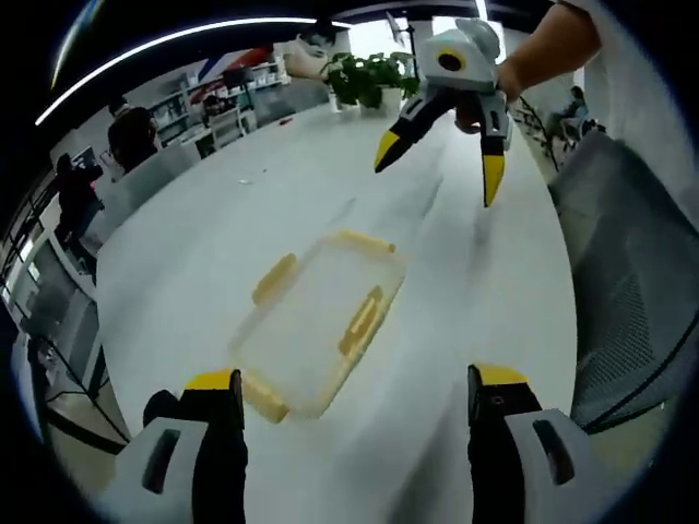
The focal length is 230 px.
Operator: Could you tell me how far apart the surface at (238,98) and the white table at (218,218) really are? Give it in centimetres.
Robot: Best guess: 434.0 centimetres.
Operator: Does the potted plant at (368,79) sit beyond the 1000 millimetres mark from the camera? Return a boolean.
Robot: false
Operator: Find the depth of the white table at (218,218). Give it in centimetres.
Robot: Maybe 36.2 centimetres.
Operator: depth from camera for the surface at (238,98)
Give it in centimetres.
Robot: Somewhere near 300.6 centimetres.
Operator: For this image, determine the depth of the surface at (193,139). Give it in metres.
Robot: Close to 1.971 metres.
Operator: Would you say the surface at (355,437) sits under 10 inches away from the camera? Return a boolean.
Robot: true
